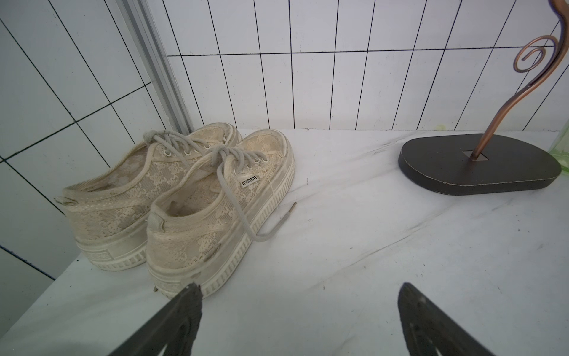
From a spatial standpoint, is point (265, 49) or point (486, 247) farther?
point (265, 49)

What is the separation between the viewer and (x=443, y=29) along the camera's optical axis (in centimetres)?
32.6

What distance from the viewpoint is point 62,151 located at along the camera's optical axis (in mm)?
254

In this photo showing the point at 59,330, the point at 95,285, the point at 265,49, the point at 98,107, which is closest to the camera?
the point at 59,330

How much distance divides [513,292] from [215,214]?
0.28 m

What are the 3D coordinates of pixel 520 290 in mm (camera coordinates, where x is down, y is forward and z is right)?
(96, 181, 209)

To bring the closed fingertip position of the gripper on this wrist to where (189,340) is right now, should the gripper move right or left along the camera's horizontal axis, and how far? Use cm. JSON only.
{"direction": "left", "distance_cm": 4.4}

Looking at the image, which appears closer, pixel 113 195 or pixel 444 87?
pixel 113 195

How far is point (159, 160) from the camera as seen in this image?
0.23m

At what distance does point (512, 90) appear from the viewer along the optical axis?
0.37 metres

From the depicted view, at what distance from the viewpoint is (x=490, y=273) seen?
0.19 m

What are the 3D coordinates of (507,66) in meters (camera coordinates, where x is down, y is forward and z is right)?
(-0.183, 0.347, 0.377)

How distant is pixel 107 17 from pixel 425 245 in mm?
533

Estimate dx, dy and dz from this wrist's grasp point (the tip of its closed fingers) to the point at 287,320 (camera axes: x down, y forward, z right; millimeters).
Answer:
(63, 74, -4)

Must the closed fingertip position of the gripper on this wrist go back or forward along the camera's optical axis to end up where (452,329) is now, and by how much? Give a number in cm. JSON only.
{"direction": "back", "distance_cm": 2.9}

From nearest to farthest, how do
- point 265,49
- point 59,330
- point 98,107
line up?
point 59,330, point 98,107, point 265,49

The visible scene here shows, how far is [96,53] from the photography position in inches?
11.61

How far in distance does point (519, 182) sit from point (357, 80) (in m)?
0.28

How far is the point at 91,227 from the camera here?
182mm

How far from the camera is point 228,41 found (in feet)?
1.21

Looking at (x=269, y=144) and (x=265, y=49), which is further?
(x=265, y=49)

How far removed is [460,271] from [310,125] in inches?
13.25

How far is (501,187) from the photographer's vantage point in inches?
10.24

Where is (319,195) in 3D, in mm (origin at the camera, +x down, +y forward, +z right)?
(23, 274, 40)

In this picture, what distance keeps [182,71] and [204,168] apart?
298mm

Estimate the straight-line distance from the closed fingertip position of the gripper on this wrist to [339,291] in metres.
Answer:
0.11

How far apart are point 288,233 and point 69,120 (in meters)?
0.32
